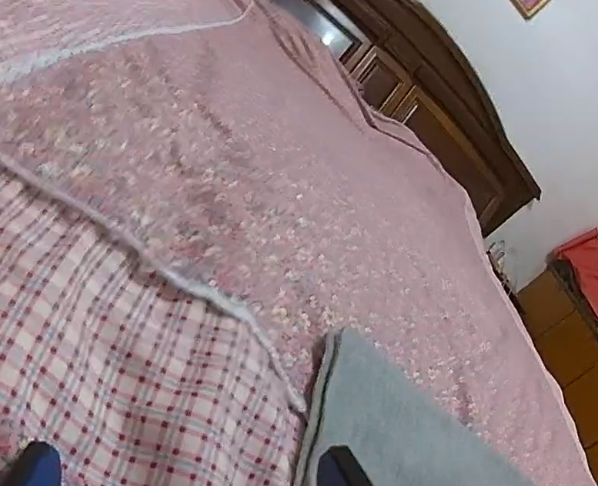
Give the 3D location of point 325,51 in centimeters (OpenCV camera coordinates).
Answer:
(13.5, -73.9, 172.4)

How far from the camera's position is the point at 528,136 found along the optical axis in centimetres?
234.7

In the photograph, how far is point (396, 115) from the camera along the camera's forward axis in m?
2.218

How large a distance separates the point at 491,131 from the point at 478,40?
47.0 centimetres

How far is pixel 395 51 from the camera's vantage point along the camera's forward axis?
6.976ft

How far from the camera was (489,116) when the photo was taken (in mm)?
2260

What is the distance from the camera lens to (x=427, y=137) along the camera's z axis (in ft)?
7.457

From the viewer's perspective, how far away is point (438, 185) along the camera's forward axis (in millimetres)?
1865

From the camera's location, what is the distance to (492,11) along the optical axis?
81.66 inches

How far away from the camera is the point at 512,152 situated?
7.670ft

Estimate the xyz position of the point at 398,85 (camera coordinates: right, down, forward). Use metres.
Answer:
(0.506, -0.764, 2.182)

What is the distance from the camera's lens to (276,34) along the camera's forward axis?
158.4 centimetres

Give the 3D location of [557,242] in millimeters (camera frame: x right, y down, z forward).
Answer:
(1615, -77, 2614)
